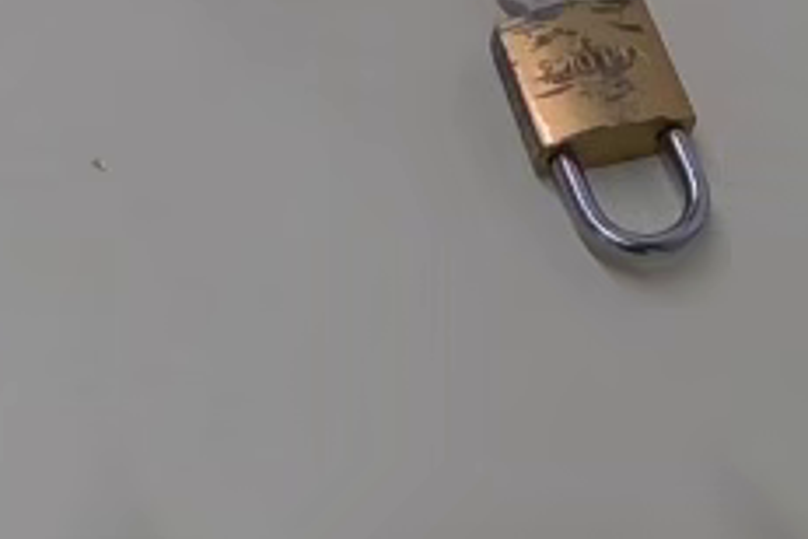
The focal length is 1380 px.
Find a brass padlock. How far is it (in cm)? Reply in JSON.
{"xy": [589, 78], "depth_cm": 19.5}
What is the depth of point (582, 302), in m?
0.19
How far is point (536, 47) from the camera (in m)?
0.20
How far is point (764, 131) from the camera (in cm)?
20.3
